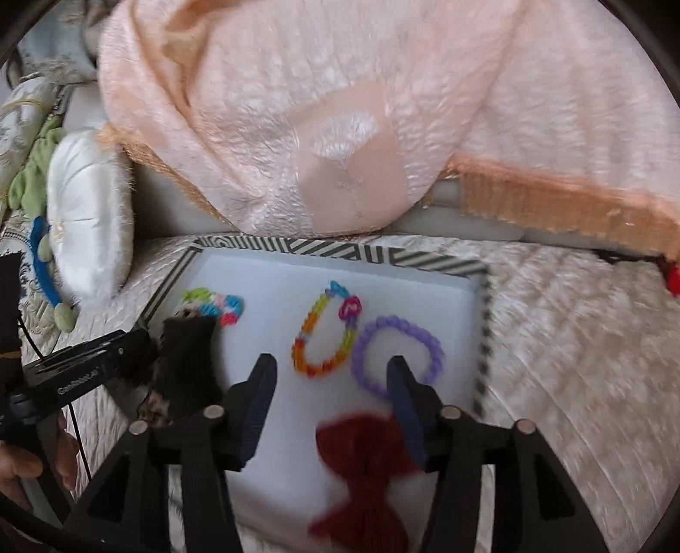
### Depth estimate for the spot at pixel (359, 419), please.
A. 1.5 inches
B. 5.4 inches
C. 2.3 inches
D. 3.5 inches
B. 5.4 inches

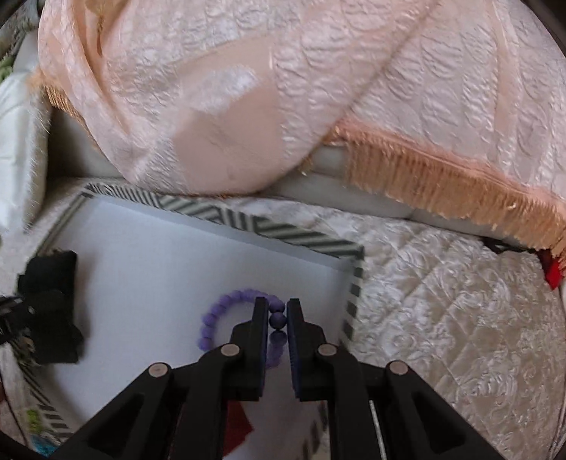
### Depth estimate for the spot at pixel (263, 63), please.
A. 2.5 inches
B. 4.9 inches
B. 4.9 inches

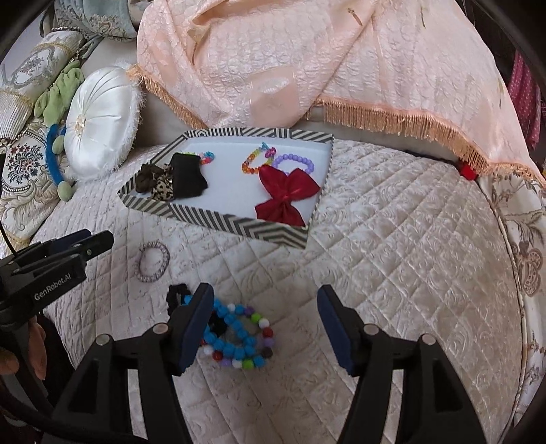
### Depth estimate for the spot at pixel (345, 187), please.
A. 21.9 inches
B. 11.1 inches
B. 11.1 inches

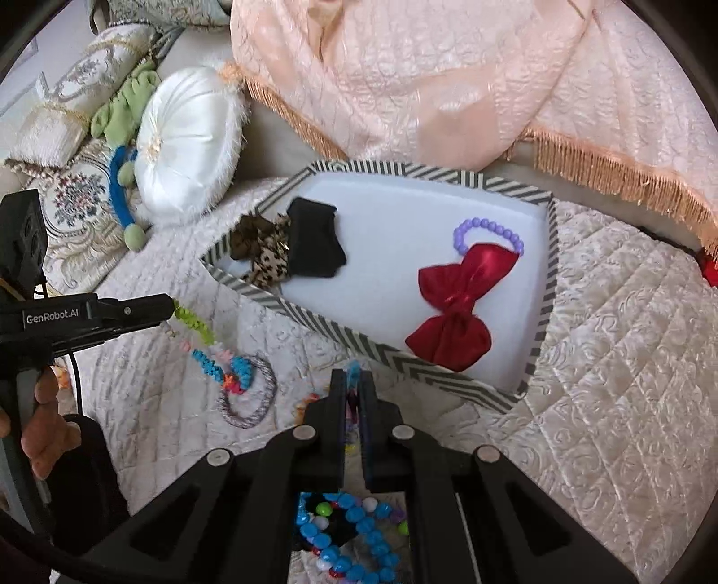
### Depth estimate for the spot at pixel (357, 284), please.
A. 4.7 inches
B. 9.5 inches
B. 9.5 inches

